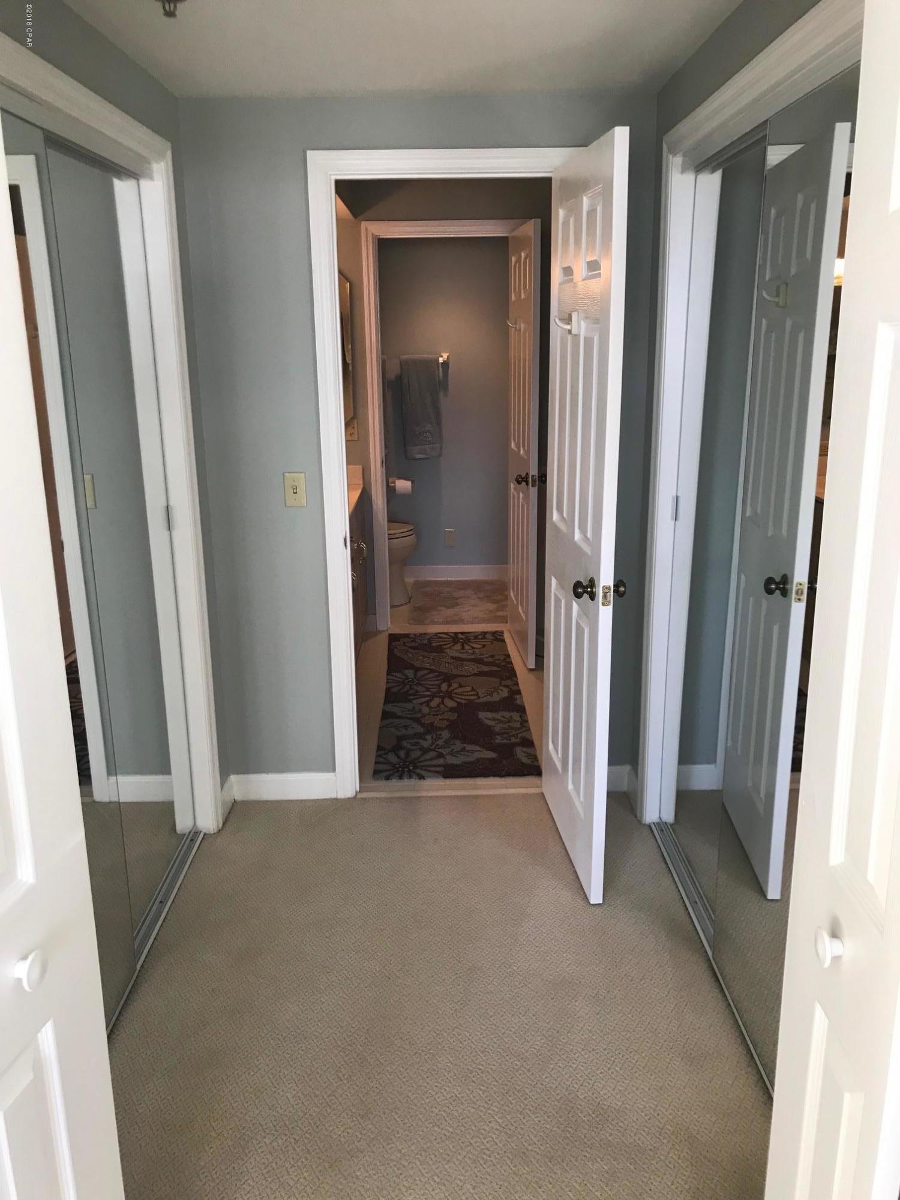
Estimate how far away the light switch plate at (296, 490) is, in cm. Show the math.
Opposite edges: (294, 472), (296, 508)
Physical size ≈ 11.8 cm
Size in pixels = √((296 − 294)² + (508 − 472)²) = 36 px
Focal length ≈ 970 px
Distance = focal length × physical size ÷ size in pixels = 970 × 11.8 ÷ 36 = 317.9 cm
